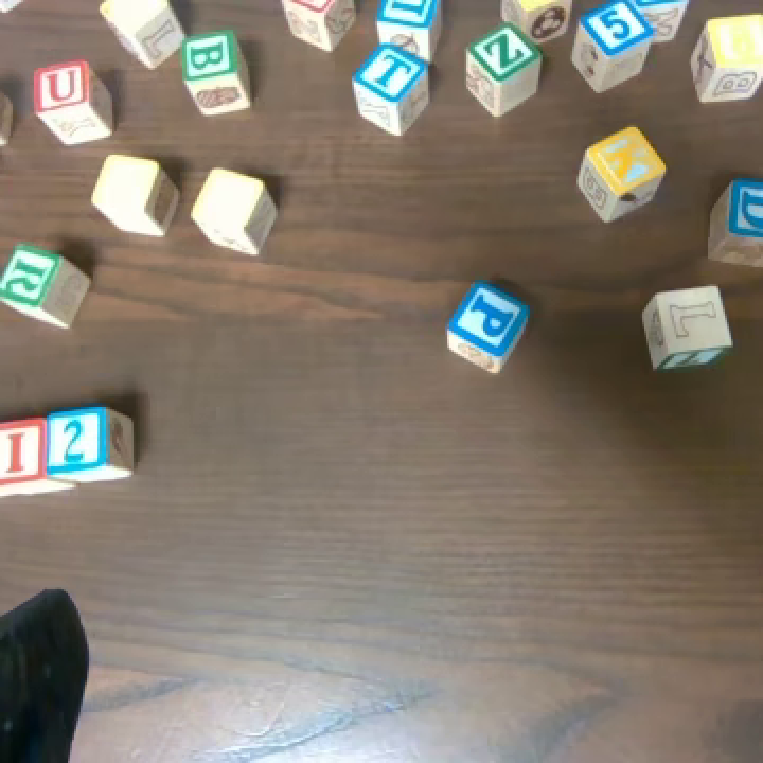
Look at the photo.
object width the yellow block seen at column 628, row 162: 2.9 cm
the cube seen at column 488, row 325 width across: 3.1 cm
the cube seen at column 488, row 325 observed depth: 32.5 cm
